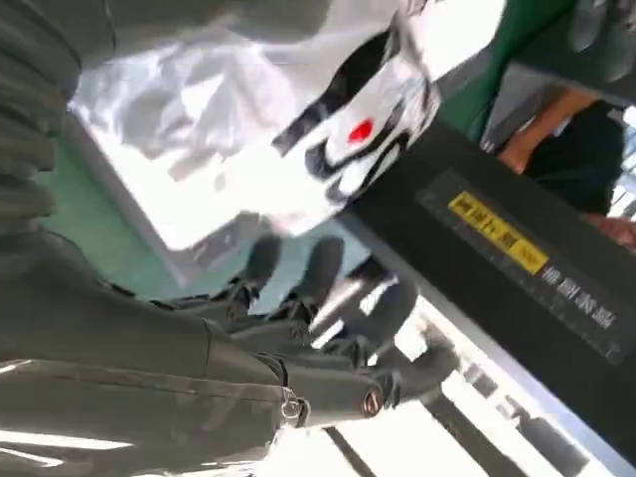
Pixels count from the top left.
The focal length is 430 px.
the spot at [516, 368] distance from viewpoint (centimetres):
33.8
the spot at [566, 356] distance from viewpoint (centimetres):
33.4
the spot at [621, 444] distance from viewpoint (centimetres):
29.9
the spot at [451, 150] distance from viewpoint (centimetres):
45.1
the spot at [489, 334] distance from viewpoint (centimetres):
34.8
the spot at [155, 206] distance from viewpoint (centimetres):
33.0
